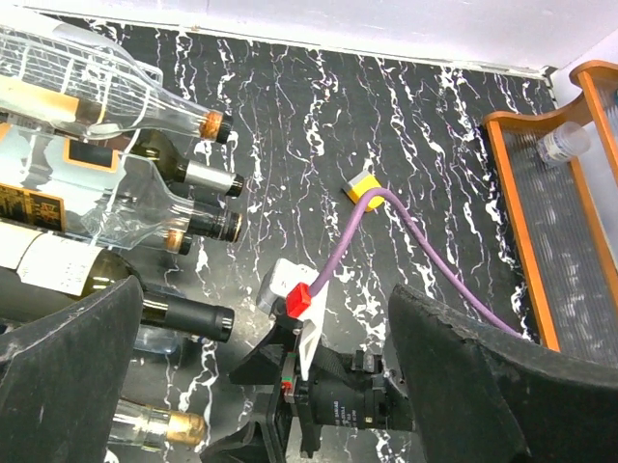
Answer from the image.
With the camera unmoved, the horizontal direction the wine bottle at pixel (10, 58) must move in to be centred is right.
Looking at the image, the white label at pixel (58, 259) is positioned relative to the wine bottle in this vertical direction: down.
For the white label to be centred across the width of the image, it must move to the right.
